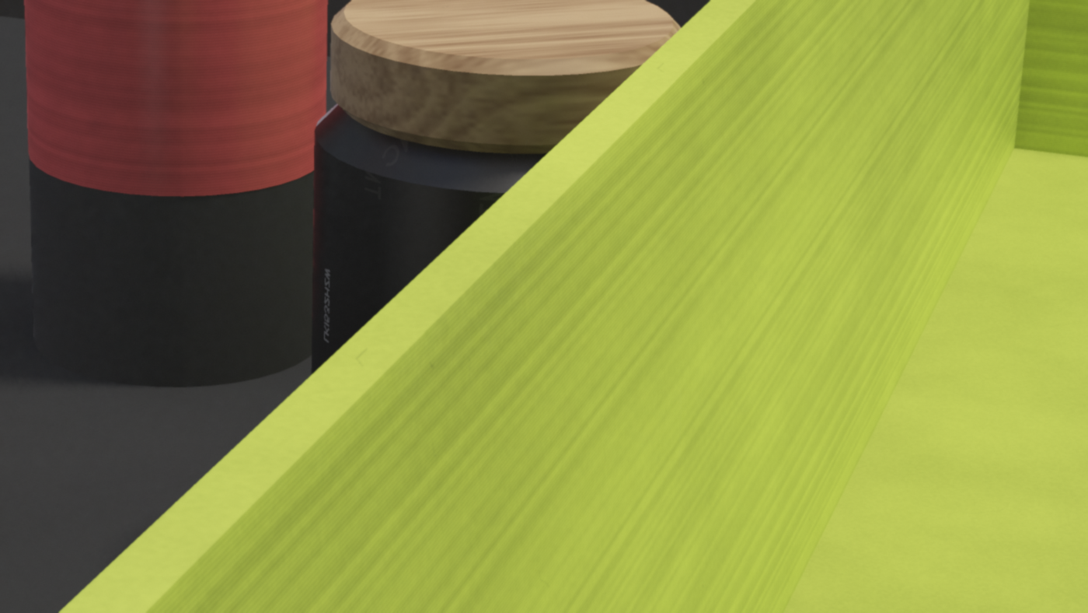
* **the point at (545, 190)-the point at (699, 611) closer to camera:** point at (545, 190)
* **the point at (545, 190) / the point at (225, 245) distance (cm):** 26.3
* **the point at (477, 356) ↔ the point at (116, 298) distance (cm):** 29.2
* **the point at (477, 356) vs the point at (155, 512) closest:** point at (477, 356)
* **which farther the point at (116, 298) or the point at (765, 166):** point at (116, 298)
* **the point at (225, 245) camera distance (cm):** 53.8
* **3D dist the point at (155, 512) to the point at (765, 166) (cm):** 15.5
